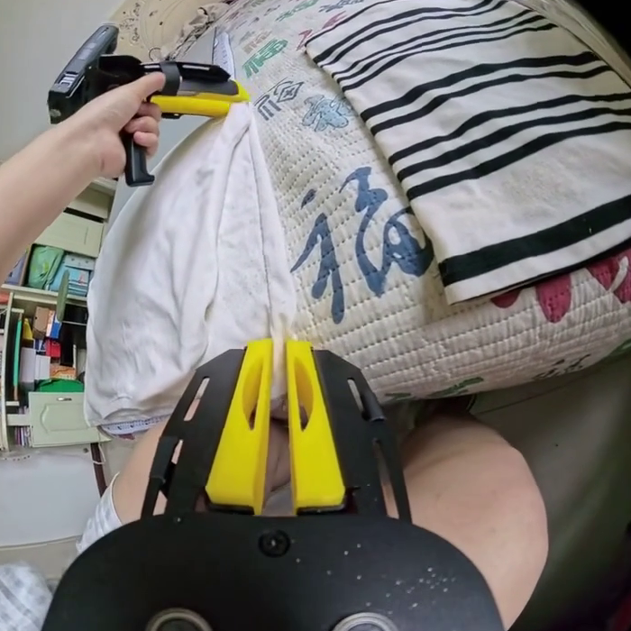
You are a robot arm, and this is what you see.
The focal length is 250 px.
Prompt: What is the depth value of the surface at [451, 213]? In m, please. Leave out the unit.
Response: 0.130

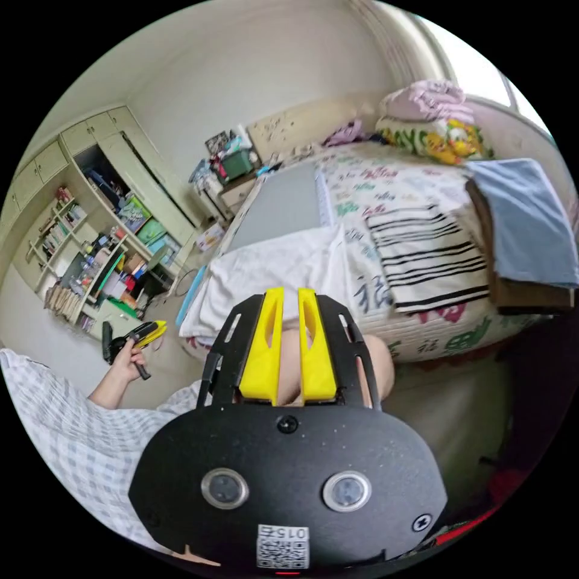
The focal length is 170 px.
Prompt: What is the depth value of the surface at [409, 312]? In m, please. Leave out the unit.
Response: 0.316

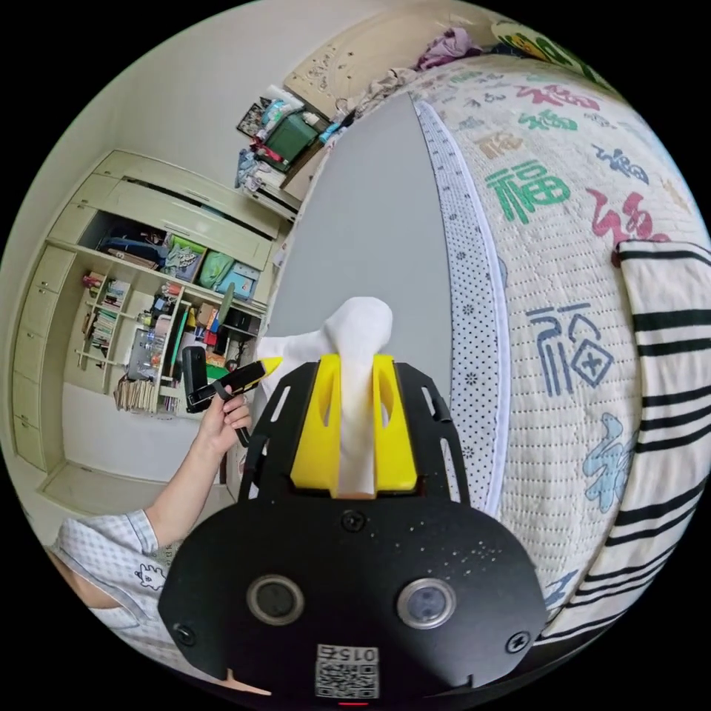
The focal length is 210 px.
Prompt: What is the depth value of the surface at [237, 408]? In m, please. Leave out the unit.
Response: 0.291

